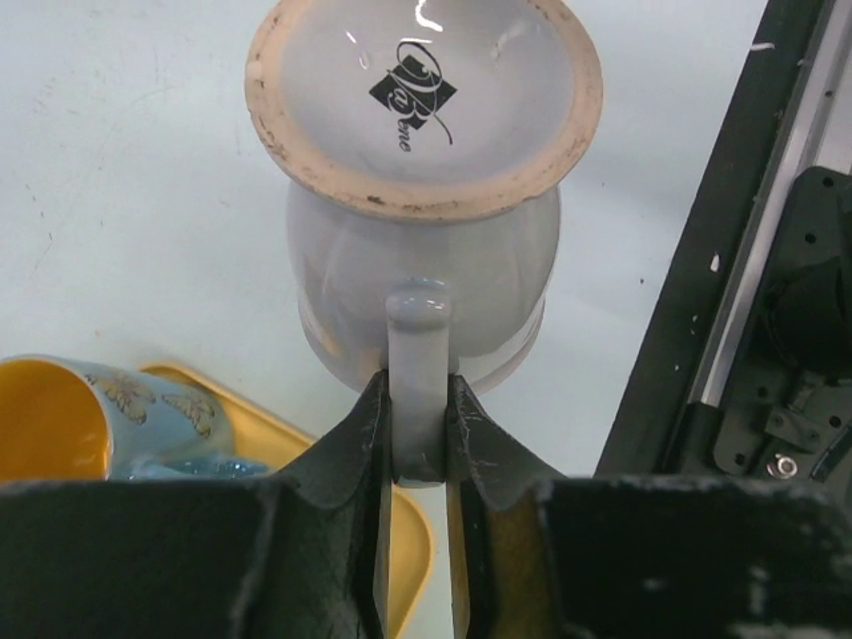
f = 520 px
Operator: When the mug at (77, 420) is moved to the handle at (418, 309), does it go right or left in the photo?
Robot: Right
Operator: Direction in the image for moving the handle to the mug? Answer up or down.
Robot: Down
Operator: In terms of distance from the camera, is the mug closer or farther than the handle?
Robot: Farther
Operator: Is the handle narrow enough for the fingers, given they open to 2.8 cm?
Robot: Yep
